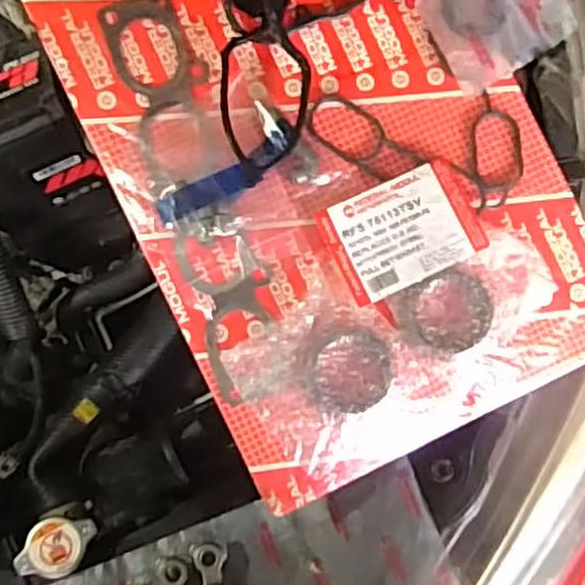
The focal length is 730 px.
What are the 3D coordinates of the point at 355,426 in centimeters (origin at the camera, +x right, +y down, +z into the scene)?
(4.2, 9.0, 47.9)

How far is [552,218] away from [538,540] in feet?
0.756

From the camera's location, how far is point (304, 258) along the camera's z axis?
50.1 centimetres

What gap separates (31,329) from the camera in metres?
0.633

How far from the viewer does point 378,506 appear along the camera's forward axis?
0.504 metres

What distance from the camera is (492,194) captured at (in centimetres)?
51.5

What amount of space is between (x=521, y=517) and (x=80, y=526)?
31.9 cm

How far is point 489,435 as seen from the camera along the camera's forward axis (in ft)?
1.677

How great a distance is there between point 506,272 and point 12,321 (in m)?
0.406

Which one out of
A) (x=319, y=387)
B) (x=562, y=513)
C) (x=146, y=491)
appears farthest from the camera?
(x=146, y=491)

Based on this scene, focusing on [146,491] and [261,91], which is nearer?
[261,91]

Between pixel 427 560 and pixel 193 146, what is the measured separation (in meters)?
0.327

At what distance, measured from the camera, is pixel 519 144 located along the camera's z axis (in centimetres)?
52.0

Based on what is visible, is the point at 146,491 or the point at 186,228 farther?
the point at 146,491

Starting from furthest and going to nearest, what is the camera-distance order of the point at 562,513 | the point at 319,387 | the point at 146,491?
the point at 146,491
the point at 562,513
the point at 319,387

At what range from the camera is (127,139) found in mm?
490

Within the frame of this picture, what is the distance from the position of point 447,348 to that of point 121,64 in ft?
0.953

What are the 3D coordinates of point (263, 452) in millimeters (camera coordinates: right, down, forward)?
(-19, 108, 481)

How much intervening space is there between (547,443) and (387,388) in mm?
134

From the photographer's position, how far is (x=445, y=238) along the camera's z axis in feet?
1.618

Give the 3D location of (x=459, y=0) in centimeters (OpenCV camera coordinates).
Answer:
(11.5, -19.9, 51.7)

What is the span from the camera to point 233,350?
48.3 cm

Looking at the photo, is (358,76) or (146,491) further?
(146,491)
